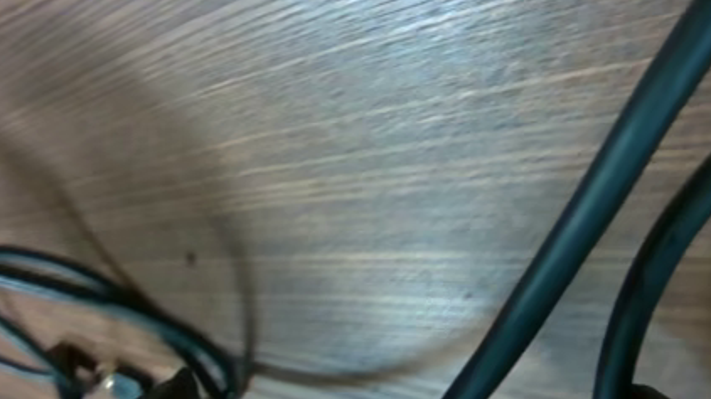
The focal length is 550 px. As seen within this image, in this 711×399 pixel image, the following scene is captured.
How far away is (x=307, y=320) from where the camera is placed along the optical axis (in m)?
0.166

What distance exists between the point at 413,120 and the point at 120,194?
0.128 m

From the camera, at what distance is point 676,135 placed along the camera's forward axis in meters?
0.086

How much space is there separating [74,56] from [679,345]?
18.8 centimetres

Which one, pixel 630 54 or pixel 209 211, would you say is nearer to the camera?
pixel 630 54

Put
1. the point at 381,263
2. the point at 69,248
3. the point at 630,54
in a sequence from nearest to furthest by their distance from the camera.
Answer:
the point at 630,54 < the point at 381,263 < the point at 69,248

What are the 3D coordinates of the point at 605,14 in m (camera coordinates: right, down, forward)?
(0.041, -0.030, 0.085)

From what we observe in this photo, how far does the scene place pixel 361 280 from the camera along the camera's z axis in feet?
0.475

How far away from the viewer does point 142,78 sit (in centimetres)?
16.6

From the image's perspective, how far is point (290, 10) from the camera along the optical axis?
124mm

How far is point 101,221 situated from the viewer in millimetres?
217

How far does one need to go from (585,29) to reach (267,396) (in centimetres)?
16.3

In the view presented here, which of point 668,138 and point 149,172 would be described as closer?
point 668,138

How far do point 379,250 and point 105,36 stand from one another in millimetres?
105

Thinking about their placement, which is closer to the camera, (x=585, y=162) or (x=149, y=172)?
(x=585, y=162)

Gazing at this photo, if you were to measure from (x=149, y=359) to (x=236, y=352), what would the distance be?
0.067 m

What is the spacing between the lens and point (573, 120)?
0.312 feet

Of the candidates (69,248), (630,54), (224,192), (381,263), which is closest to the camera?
(630,54)

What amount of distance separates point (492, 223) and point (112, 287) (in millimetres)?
179

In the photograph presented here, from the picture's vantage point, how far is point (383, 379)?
156mm

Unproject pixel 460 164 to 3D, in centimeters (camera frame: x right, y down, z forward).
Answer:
(2.2, -0.7, 11.3)

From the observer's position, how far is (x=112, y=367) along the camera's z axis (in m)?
0.271

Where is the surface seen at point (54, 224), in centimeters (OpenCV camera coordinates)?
(-12.6, 1.1, 24.3)
